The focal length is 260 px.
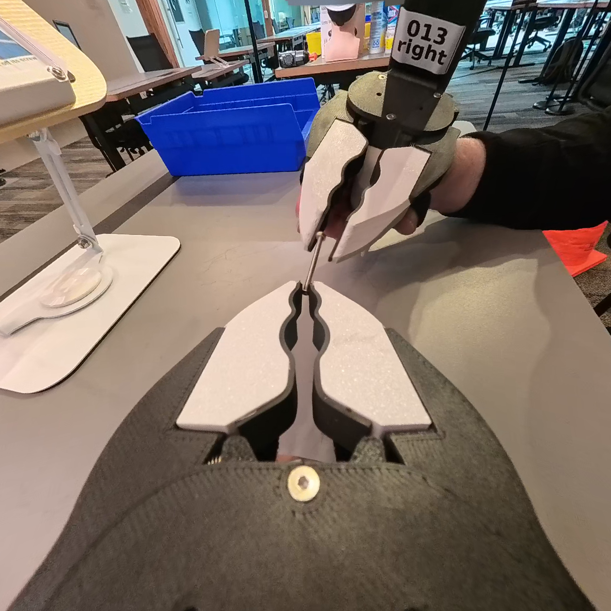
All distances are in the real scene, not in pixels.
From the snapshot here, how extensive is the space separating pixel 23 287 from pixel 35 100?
0.219 meters

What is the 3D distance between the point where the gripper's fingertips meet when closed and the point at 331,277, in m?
0.135

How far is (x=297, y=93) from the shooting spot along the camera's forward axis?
0.537 meters

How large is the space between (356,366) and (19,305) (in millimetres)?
399

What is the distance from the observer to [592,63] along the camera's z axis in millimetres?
2341

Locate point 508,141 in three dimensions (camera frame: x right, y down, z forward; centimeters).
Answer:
(20.1, -16.3, 25.4)

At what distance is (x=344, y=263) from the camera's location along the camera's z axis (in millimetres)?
286

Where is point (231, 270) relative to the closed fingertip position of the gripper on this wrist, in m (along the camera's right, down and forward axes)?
(-0.087, -0.031, 0.158)

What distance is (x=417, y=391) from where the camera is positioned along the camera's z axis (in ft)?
0.234

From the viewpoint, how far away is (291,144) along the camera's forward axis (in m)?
0.427

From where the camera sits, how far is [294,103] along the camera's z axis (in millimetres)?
544

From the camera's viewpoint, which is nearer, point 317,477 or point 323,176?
point 317,477

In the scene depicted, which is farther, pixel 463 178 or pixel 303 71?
pixel 303 71

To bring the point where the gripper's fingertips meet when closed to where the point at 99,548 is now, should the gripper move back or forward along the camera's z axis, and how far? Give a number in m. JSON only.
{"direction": "back", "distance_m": 0.101}

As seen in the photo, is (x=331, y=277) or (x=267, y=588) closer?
(x=267, y=588)

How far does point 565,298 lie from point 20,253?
670 millimetres

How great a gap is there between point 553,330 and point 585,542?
5.43 inches

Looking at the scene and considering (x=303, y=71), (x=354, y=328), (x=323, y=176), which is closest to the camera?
(x=354, y=328)

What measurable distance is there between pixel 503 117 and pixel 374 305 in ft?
12.407

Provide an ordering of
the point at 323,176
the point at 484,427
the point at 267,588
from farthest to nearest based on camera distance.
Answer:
the point at 323,176 > the point at 484,427 > the point at 267,588

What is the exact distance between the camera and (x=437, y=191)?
10.22 inches

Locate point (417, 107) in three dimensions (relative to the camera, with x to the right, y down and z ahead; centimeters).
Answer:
(7.4, -13.1, 17.0)

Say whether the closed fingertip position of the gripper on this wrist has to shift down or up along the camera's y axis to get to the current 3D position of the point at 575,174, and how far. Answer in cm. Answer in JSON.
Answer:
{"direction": "up", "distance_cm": 11.9}

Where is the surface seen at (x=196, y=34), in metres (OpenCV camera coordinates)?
(-1.413, -3.502, 3.313)

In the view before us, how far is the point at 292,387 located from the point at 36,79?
0.321 meters

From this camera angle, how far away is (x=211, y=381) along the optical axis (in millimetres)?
74

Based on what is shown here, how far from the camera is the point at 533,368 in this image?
0.186m
